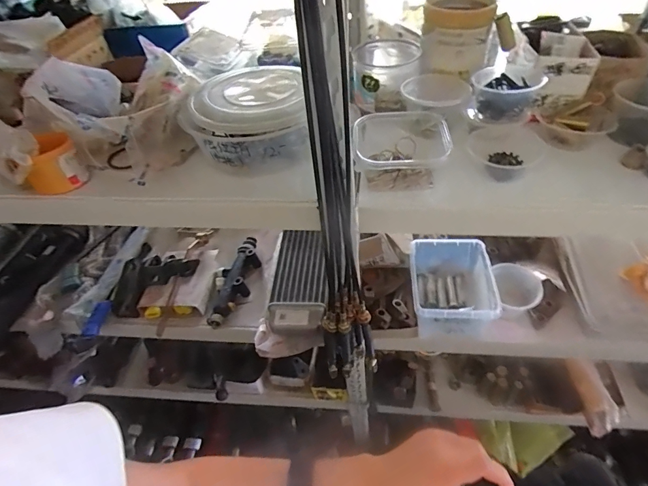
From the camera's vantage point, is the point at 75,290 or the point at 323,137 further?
the point at 75,290

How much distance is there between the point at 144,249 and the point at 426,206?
0.816m

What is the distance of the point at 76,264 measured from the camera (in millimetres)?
969

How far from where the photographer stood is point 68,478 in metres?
0.199

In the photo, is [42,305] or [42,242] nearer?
[42,305]

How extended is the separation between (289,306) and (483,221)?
0.404 metres

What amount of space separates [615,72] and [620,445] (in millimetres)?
1162

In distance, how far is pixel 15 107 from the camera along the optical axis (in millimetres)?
769

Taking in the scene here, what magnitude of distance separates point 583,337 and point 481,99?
1.735 feet

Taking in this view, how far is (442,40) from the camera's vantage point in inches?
24.27

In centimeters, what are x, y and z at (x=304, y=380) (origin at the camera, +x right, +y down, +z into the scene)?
(-5.0, 38.1, 105.4)

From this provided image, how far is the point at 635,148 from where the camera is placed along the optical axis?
1.761 ft

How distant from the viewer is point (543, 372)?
0.968 metres

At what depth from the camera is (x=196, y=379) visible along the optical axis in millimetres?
1132

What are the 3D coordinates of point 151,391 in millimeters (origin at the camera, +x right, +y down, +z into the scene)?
(-499, 435, 1148)

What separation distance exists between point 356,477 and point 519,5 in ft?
6.682

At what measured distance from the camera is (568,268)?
2.671 feet

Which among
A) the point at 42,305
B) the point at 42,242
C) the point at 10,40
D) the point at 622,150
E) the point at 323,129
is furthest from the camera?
the point at 42,242

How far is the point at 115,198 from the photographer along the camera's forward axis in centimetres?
61.3

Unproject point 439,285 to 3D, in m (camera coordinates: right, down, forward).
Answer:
(0.269, 0.100, 0.860)

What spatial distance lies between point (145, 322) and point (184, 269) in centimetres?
13.9

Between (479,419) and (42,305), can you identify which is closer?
(42,305)

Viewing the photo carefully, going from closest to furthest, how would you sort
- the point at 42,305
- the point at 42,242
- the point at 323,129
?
the point at 323,129 < the point at 42,305 < the point at 42,242
